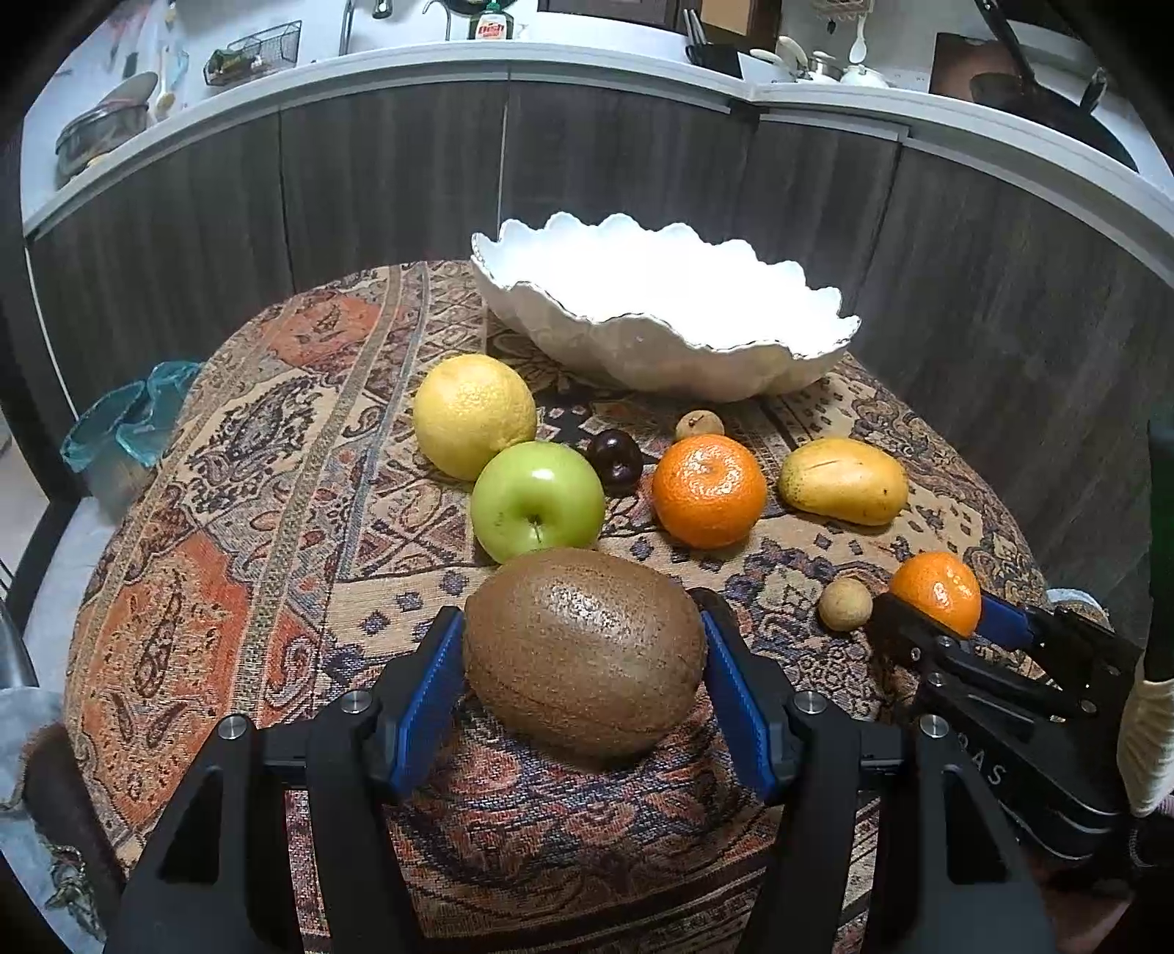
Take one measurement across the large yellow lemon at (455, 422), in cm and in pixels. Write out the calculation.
Actual size ≈ 5.1 cm
Endpoints: (419, 447), (521, 378)
Size in the image = √((521 - 419)² + (447 - 378)²) = 123 px
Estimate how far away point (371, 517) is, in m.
0.177
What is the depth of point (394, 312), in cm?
32.9
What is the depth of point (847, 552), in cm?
19.2
